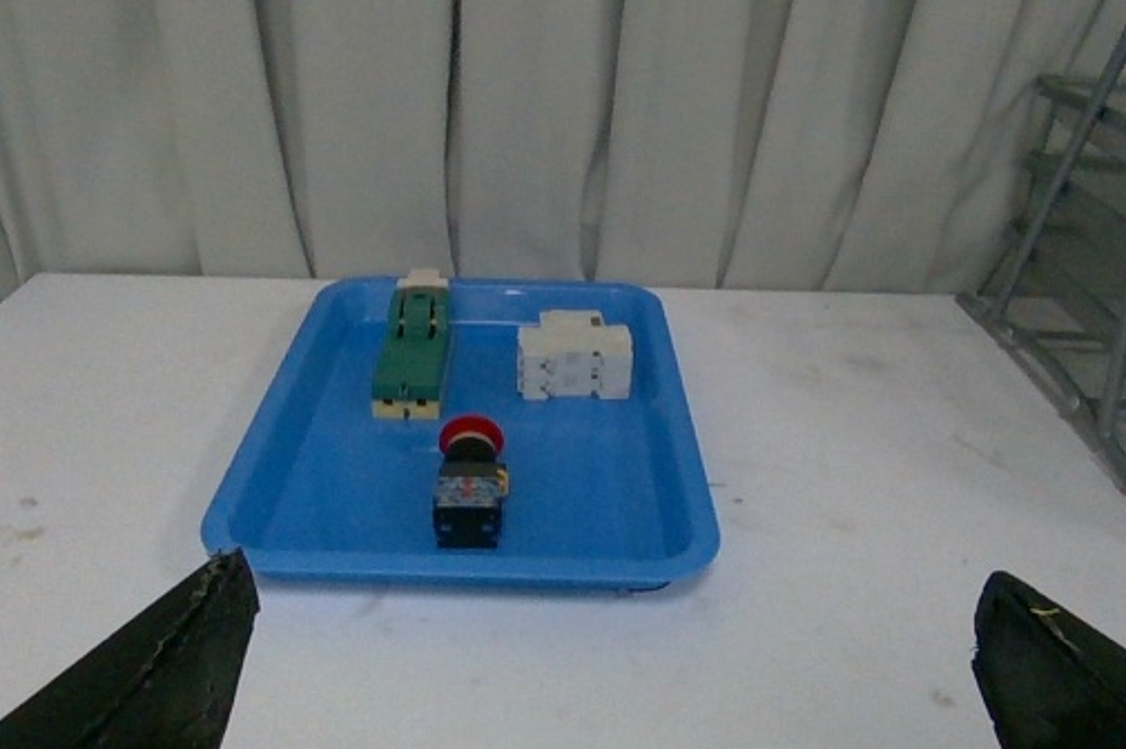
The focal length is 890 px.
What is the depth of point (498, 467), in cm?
49.1
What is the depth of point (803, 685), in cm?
41.7
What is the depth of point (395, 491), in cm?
52.9
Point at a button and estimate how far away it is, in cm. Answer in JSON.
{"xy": [469, 480], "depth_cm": 47.8}
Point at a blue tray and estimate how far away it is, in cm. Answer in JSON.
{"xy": [609, 522], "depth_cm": 50.6}
